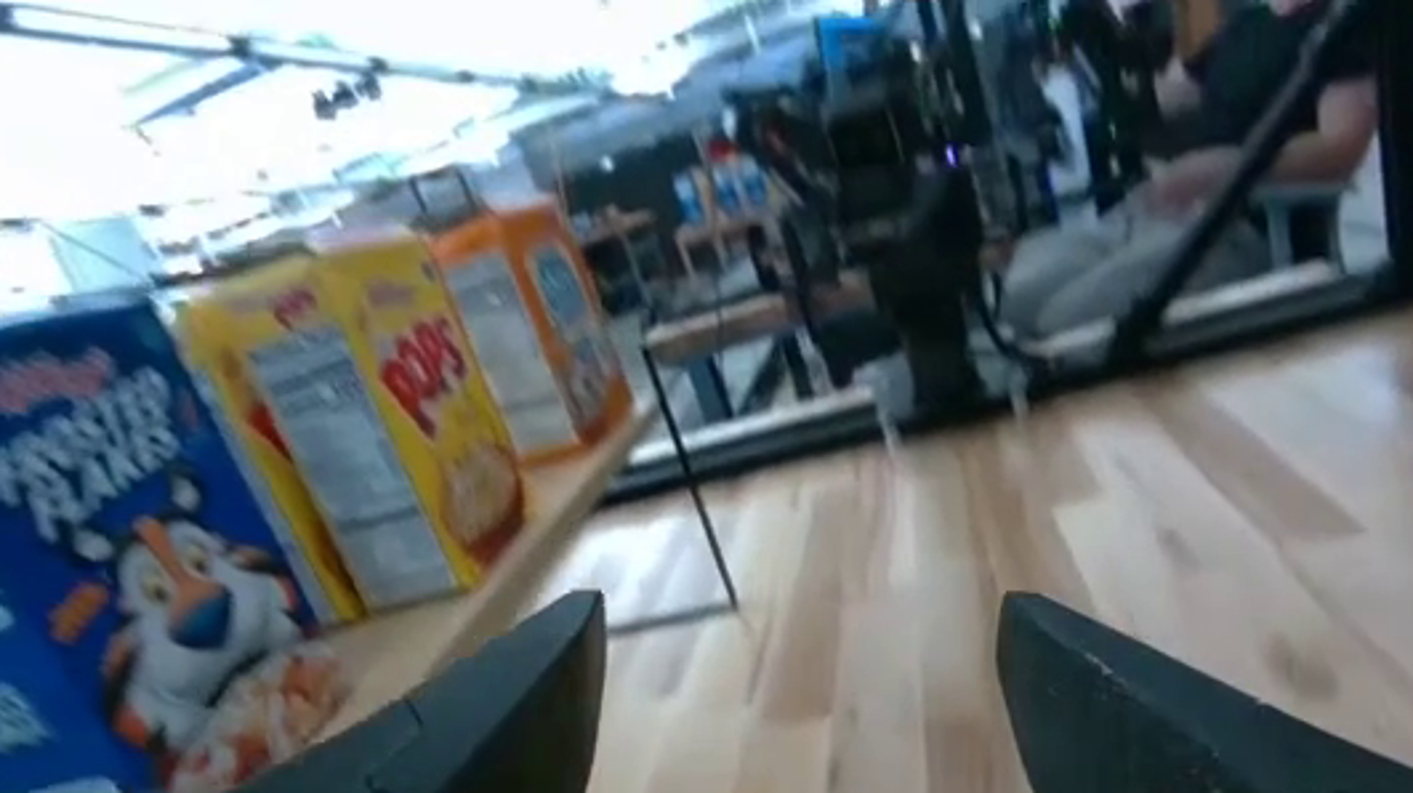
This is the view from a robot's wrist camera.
> How long would the yellow box seen at column 341, row 331 be if I held it up to a ruler? Use a full sentence.
The longest visible dimension of the yellow box seen at column 341, row 331 is 0.118 m.
> Looking at this photo, is the blue box seen at column 51, row 421 or the yellow box seen at column 341, row 331 farther from where the picture was taken? Use a full sentence.
Measured from the camera, the farther of the blue box seen at column 51, row 421 and the yellow box seen at column 341, row 331 is the yellow box.
> I want to know how far the blue box seen at column 51, row 421 is from the yellow box seen at column 341, row 331. Use a full sentence.
Measured in 3D, the distance from the blue box seen at column 51, row 421 to the yellow box seen at column 341, row 331 is 0.098 m.
